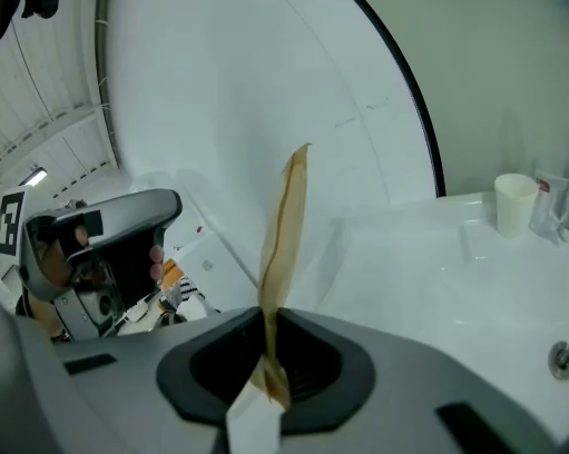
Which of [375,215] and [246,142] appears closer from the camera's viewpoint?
[375,215]

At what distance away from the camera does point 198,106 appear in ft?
1.500

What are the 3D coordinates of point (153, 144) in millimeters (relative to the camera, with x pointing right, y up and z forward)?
(-856, 547, 867)

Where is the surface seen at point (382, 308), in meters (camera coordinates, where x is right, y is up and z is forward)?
(0.144, -0.120, 0.214)

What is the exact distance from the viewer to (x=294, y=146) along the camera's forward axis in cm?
37.3

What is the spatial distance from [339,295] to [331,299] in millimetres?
15

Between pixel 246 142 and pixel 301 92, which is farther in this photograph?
pixel 246 142

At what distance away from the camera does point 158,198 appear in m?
0.114

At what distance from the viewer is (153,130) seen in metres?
0.763

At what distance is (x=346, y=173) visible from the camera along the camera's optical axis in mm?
340

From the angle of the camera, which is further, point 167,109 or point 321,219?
point 167,109

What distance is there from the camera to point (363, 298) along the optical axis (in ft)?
0.800

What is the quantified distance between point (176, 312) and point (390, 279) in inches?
55.78

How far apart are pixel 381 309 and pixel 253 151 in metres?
0.474

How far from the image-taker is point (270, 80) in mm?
298

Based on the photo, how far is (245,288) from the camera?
1.025 m

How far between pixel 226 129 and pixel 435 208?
563mm
